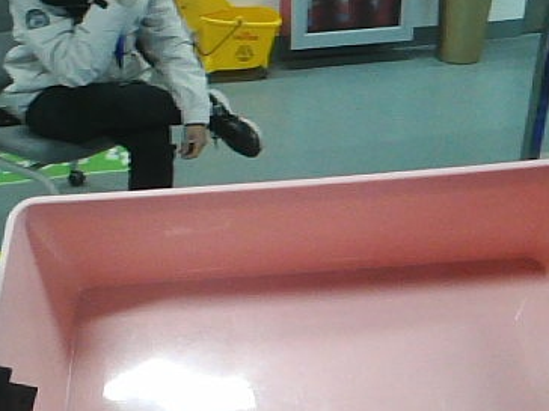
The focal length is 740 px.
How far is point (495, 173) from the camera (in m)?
0.40
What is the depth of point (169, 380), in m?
0.44
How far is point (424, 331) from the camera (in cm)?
45.1
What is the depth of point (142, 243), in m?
0.44
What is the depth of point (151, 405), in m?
0.43
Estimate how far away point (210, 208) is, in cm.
41.2
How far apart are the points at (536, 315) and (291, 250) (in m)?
0.16
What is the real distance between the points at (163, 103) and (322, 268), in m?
1.55
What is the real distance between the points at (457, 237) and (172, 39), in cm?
172.1
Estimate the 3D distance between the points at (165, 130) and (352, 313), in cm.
158.9
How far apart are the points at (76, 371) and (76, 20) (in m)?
1.58
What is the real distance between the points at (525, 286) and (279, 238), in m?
0.16
